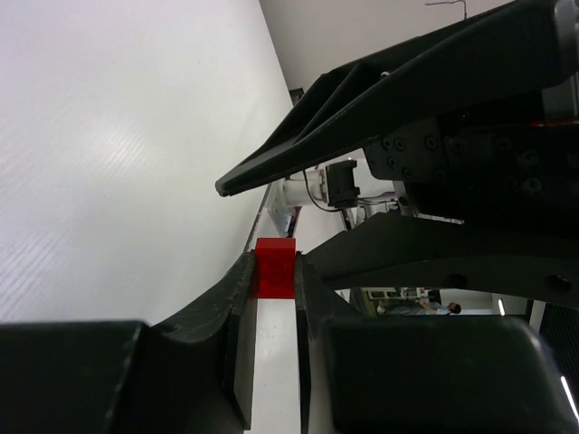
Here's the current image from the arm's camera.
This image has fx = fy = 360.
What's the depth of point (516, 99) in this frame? Measured from the camera, point (516, 99) is 11.7cm away.
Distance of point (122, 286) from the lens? Looking through the camera, point (122, 286) is about 30.7cm away.
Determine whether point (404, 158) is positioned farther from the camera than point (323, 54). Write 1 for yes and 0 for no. 0
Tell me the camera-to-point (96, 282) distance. The distance between the lens and point (96, 282) is 28.3cm.
